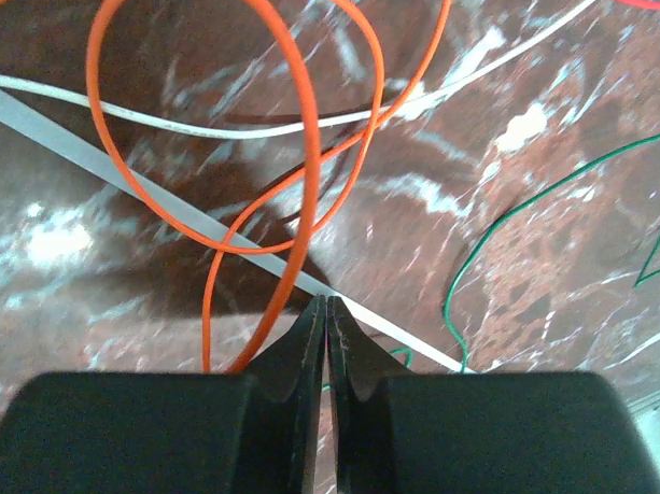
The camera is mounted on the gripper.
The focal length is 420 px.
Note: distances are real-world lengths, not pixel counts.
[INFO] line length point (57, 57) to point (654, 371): 60 centimetres
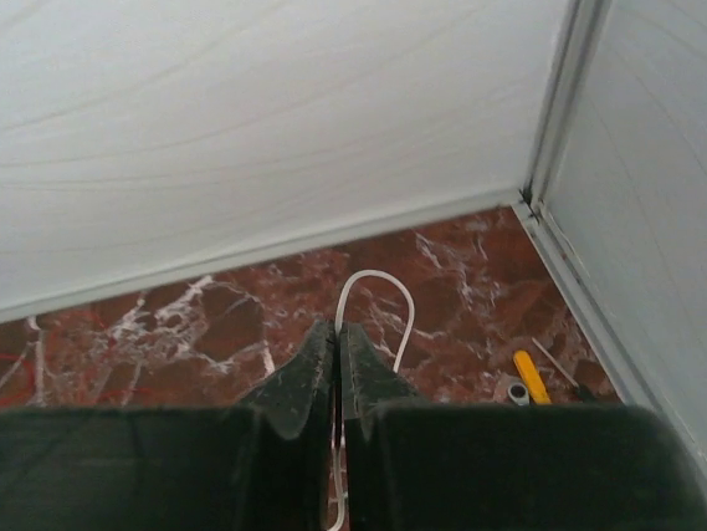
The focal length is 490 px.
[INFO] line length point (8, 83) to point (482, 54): 48 centimetres
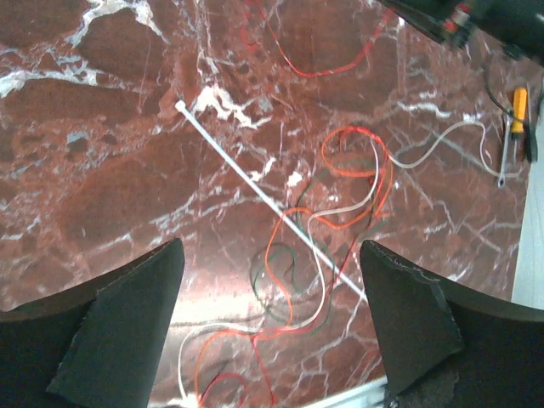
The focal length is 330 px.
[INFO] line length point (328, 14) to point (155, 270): 39 centimetres
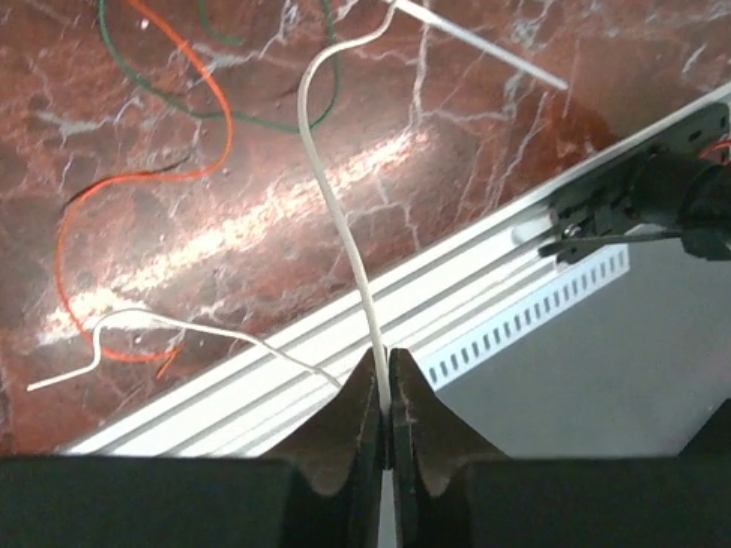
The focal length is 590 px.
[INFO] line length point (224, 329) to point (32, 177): 15 centimetres
